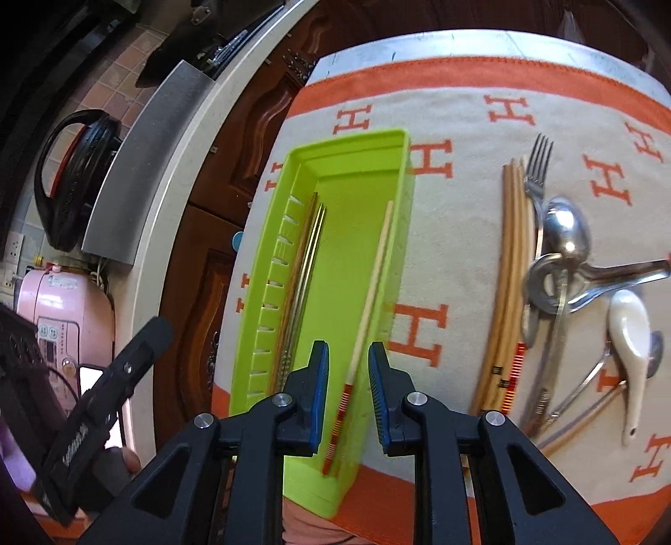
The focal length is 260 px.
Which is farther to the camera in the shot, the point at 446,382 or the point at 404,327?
the point at 404,327

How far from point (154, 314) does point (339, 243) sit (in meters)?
0.257

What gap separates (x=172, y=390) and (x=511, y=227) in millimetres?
463

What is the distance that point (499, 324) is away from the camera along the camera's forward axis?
15.1 centimetres

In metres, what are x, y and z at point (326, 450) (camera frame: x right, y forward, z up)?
(-0.017, 0.185, -0.136)

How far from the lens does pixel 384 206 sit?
0.689 ft

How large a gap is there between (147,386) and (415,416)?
36.0 centimetres

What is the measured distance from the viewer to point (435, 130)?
0.661ft

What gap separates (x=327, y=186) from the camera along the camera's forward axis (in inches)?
9.58

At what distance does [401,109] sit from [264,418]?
0.290 meters

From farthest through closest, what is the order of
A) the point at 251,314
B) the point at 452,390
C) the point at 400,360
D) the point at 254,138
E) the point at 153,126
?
the point at 254,138, the point at 153,126, the point at 251,314, the point at 400,360, the point at 452,390

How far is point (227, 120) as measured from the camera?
0.317 metres

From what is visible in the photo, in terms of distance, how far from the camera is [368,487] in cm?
16.9

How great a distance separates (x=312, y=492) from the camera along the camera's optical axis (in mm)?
162

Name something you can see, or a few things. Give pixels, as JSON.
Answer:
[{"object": "pink rice cooker", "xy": [63, 319]}]

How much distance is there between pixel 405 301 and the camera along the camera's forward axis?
0.621 feet

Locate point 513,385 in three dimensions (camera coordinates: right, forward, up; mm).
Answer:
(111, 137, -64)

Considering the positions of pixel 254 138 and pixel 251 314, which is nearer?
pixel 251 314
